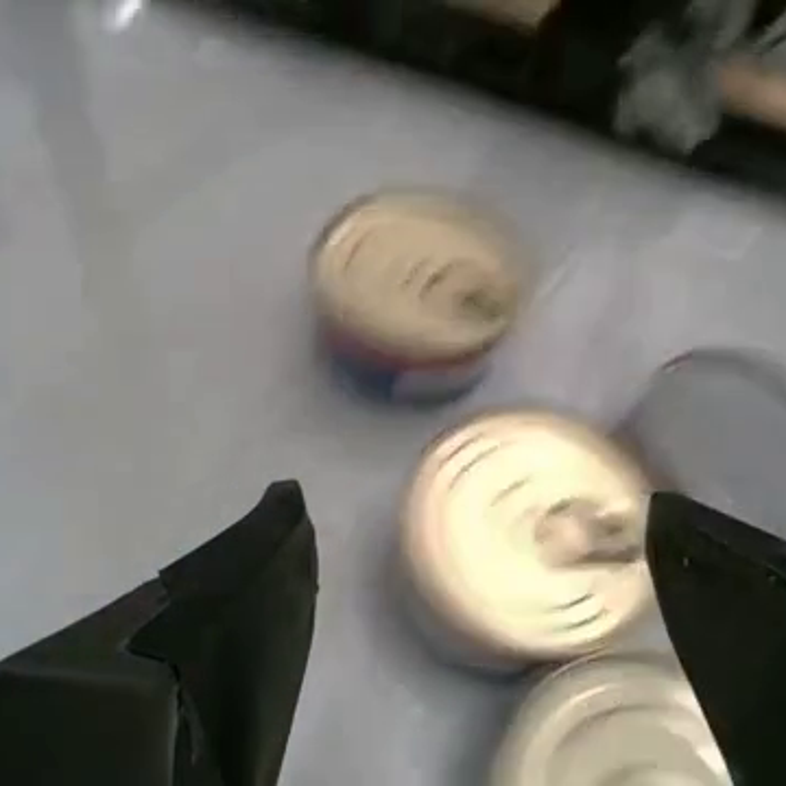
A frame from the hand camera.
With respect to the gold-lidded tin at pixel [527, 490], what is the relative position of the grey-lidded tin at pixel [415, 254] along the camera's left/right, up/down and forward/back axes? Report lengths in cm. 3.6 cm left, 8.8 cm up, 5.7 cm forward
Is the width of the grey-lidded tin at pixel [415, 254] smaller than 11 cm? yes
